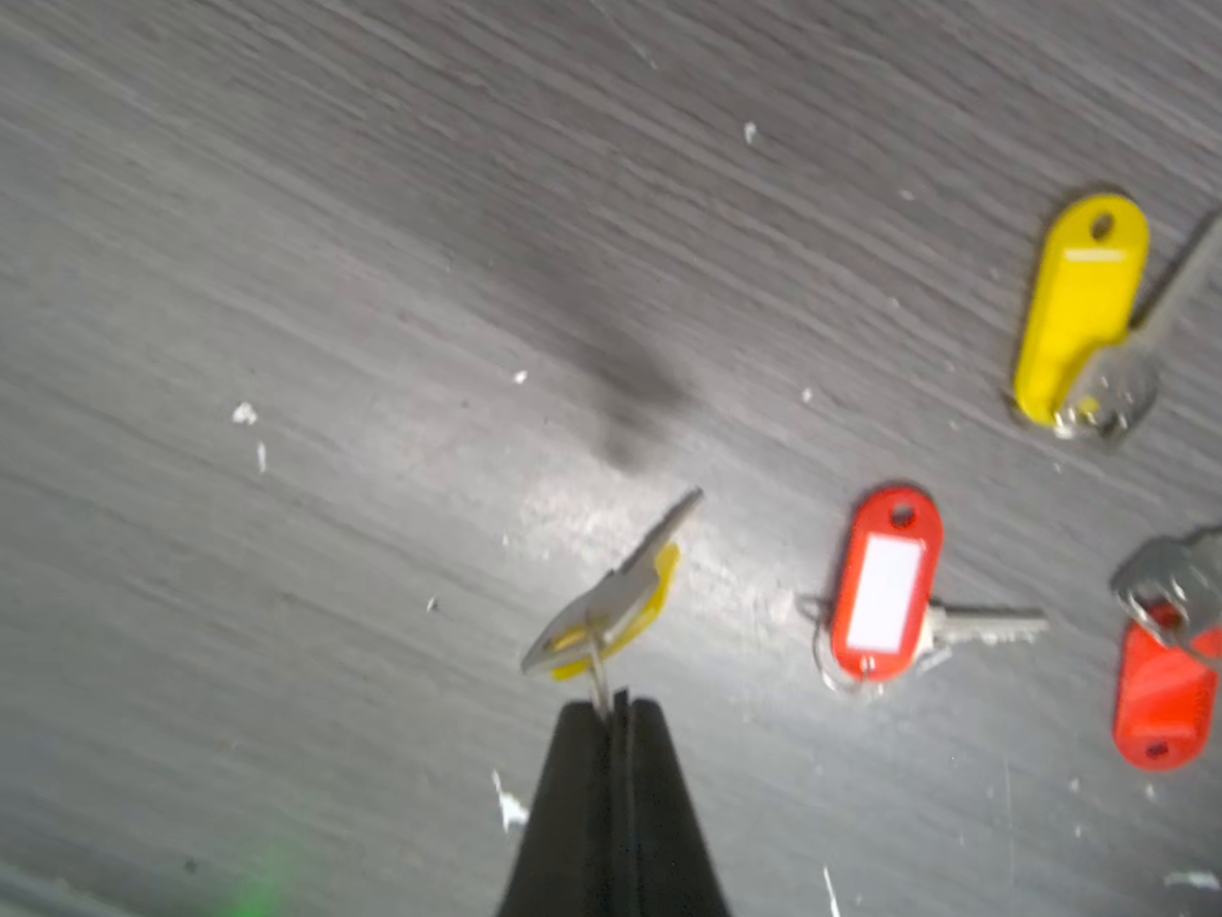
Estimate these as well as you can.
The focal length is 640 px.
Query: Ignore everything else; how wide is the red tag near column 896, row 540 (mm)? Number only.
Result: 23
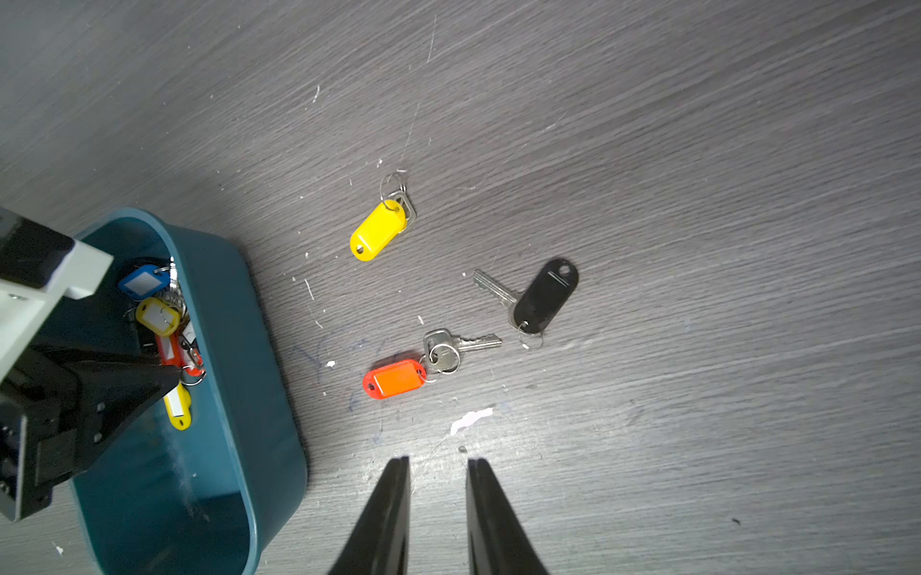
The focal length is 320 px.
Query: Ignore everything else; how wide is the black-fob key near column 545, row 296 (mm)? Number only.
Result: 23
